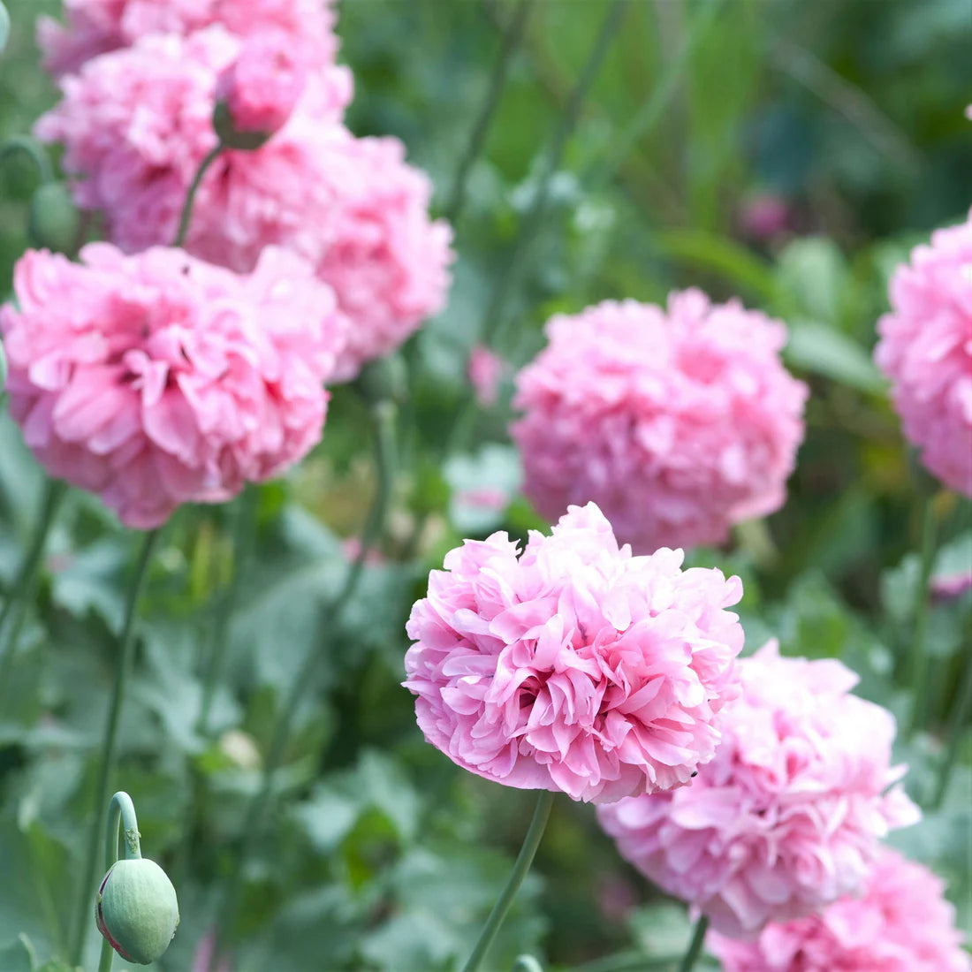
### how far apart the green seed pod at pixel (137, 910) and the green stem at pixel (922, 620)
Roughly 14.0 inches

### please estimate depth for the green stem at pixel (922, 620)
Roughly 30.4 inches

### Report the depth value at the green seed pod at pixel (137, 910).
Roughly 20.8 inches

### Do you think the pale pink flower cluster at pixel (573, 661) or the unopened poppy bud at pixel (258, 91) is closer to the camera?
The pale pink flower cluster

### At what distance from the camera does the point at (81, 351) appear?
Roughly 25.1 inches

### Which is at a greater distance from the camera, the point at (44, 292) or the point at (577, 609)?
The point at (44, 292)

